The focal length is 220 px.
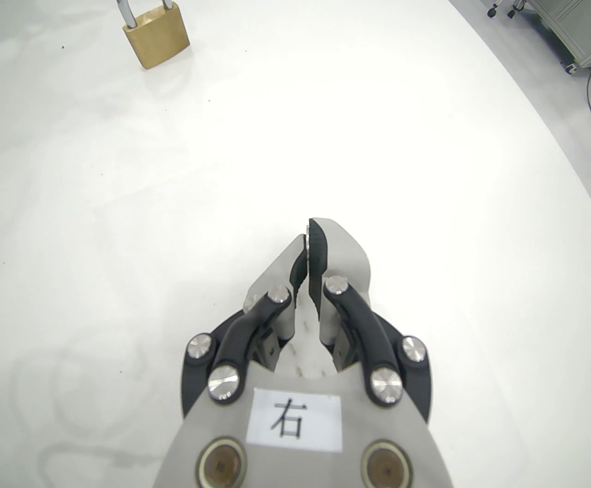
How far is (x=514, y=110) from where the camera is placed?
226 millimetres

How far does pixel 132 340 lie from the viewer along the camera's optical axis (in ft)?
0.411

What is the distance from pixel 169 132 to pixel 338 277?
16.6cm

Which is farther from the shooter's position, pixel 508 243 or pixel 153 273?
pixel 508 243

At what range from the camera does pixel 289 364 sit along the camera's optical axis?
0.132m

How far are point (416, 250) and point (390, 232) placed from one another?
0.079ft

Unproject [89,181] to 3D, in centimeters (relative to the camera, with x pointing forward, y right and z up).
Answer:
(14.6, -14.7, 3.6)

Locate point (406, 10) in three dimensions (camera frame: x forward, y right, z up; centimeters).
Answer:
(24.0, 12.7, 25.9)

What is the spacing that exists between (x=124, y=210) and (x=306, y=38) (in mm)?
222

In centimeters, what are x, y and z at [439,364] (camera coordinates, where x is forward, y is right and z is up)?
(14.7, 9.8, -9.2)

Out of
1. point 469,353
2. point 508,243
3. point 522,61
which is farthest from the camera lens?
point 522,61

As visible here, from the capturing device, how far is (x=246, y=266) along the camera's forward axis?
0.475ft

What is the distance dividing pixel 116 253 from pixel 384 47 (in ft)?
0.982

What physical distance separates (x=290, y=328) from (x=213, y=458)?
0.157 feet

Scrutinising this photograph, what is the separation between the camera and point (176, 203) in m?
0.150

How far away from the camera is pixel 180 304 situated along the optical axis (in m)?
0.134

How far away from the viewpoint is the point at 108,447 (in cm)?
11.0

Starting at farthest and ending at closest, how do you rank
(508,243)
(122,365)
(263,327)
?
(508,243) → (122,365) → (263,327)

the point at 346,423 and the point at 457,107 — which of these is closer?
the point at 346,423

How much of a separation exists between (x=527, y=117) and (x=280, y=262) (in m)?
0.326

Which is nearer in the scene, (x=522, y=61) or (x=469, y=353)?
(x=469, y=353)

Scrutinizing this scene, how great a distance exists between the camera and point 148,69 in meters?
0.175

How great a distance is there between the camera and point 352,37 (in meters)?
0.214
